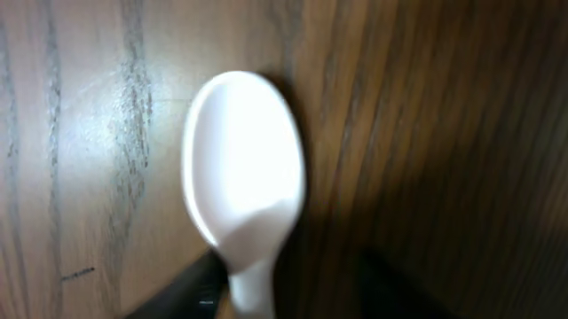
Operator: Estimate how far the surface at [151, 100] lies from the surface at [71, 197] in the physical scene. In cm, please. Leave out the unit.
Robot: 4.1
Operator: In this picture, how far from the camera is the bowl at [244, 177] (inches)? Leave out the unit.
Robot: 3.2
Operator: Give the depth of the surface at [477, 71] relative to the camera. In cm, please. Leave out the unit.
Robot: 7.9
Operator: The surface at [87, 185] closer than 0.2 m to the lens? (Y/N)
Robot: Y
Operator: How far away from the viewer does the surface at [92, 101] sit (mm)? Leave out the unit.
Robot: 81
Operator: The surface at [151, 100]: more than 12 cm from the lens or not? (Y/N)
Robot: N
